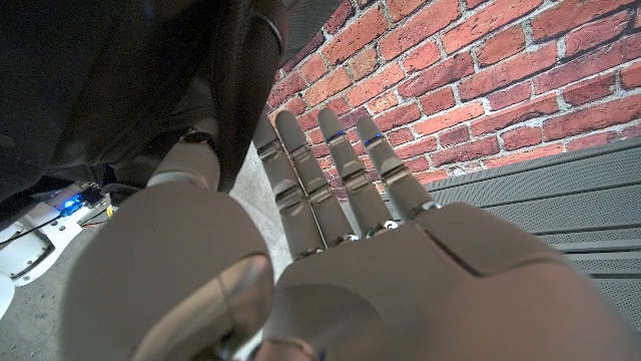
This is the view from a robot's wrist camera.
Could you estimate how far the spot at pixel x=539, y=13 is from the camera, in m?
0.459 meters
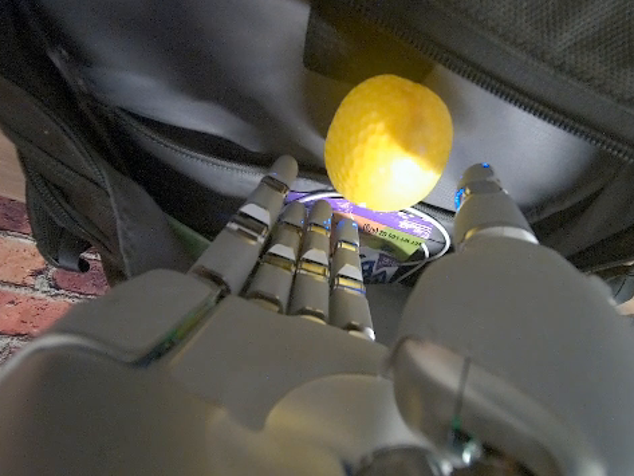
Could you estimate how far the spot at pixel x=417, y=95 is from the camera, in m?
0.120 meters
